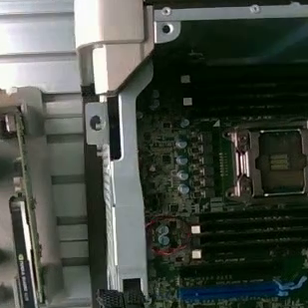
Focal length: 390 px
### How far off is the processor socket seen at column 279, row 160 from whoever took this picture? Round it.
15 in

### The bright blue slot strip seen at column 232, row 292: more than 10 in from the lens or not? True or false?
true

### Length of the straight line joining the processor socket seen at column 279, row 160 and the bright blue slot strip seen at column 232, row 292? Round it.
5 in

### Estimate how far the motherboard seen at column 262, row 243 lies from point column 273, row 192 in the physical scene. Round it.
2 in

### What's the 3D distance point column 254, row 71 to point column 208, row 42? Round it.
4 in

